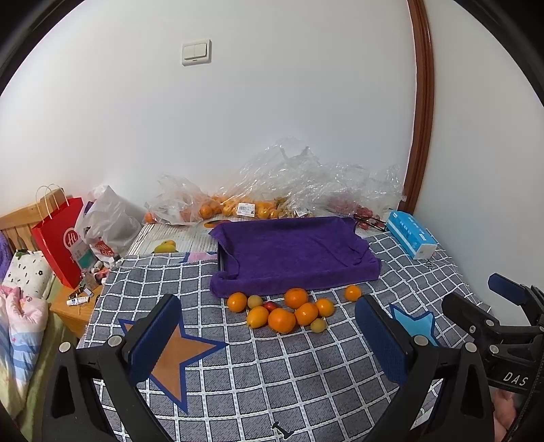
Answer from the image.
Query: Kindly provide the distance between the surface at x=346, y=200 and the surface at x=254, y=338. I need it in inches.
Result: 17.7
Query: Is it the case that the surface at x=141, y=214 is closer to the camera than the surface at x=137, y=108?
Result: no
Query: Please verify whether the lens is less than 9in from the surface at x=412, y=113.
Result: no
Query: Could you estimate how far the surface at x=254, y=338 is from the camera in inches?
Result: 11.6
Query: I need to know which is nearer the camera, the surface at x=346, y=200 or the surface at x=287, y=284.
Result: surface at x=287, y=284
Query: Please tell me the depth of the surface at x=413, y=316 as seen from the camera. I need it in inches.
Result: 12.3
